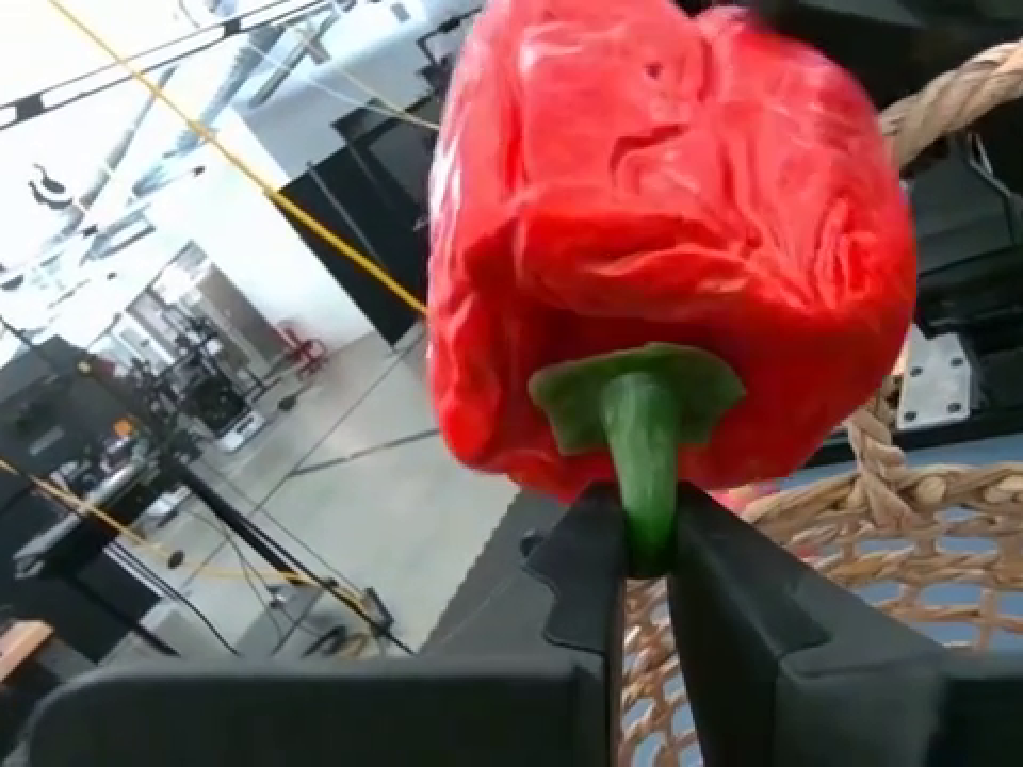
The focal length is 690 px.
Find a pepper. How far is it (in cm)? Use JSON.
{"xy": [661, 235], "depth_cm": 9.3}
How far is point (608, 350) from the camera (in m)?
0.102
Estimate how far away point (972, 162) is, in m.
0.415
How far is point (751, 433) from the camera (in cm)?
11.2
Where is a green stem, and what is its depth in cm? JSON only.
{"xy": [646, 459], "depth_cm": 9.8}
